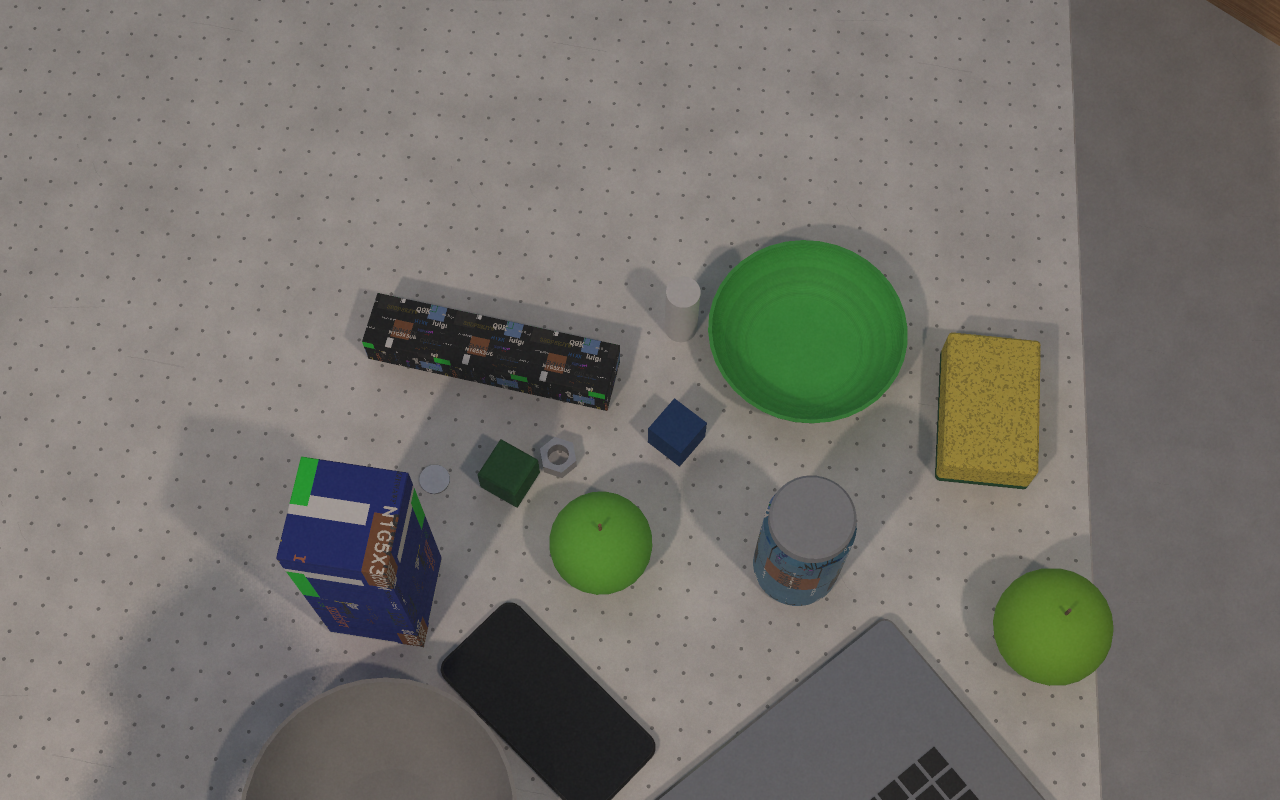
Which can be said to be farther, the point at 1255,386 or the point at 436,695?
the point at 1255,386

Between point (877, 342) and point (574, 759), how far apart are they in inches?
15.71

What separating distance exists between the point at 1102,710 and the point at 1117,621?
106mm

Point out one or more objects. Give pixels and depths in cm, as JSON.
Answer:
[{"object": "box", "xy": [361, 550], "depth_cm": 102.4}, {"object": "block", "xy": [508, 473], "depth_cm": 122.4}]

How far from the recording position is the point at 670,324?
1276mm

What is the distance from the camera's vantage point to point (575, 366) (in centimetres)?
125.3

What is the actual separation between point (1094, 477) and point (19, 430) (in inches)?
48.48

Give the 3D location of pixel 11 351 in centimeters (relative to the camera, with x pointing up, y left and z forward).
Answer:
(3.8, 49.7, 129.3)

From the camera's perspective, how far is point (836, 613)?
1221mm

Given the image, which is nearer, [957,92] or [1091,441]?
[957,92]

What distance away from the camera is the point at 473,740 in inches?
45.25

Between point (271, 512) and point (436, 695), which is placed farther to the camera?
point (271, 512)

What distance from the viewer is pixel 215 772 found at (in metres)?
1.18

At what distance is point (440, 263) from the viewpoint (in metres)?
1.32

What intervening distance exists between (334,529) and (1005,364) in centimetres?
53.4

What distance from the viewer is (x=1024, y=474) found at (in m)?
1.23

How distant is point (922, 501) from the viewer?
4.112 ft

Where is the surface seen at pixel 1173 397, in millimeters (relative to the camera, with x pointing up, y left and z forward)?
(3, -648, 1989)
